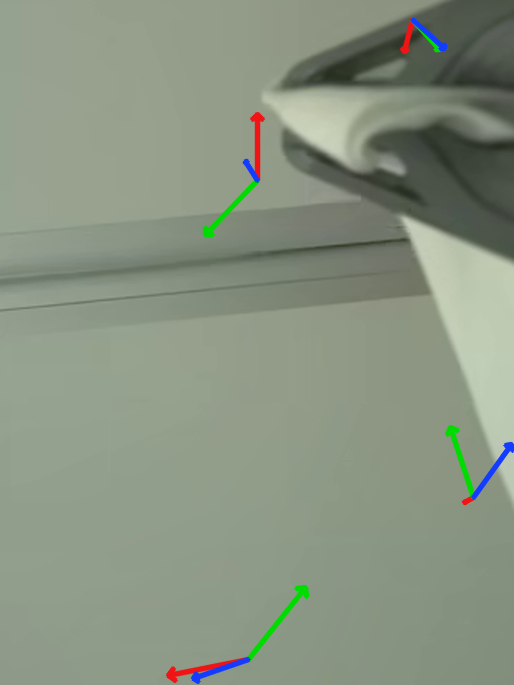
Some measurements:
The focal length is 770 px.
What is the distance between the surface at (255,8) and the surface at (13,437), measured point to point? 14.1 inches
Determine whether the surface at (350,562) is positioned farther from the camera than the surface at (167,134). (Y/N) Y
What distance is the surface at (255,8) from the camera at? 17.8 inches
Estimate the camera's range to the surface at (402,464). 23.9 inches
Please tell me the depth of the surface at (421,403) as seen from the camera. 23.1 inches
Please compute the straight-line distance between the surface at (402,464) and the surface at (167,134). 11.7 inches
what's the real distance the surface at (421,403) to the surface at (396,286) 3.6 inches
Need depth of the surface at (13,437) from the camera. 23.8 inches
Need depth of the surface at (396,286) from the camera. 21.6 inches
